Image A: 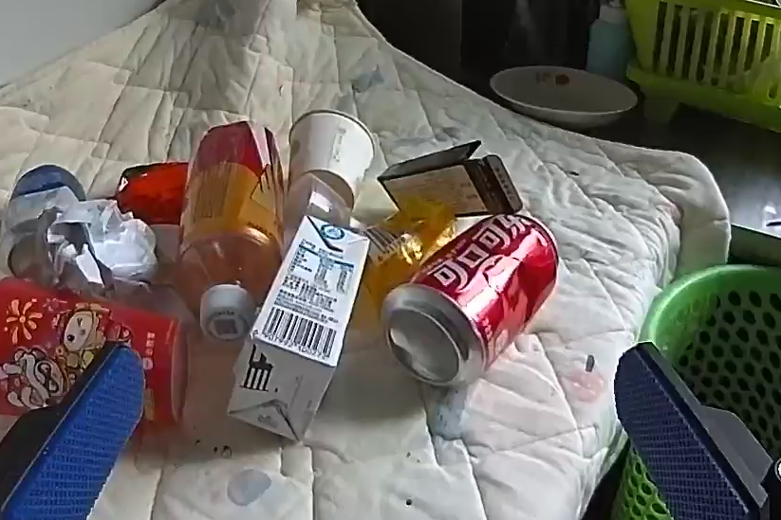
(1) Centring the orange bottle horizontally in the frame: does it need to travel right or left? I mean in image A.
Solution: Right
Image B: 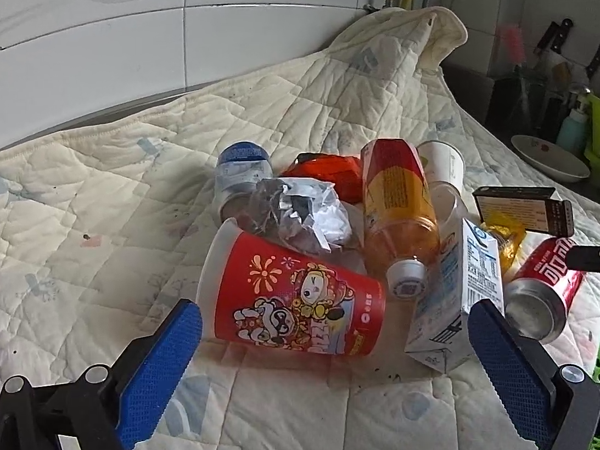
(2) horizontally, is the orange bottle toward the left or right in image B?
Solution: Right
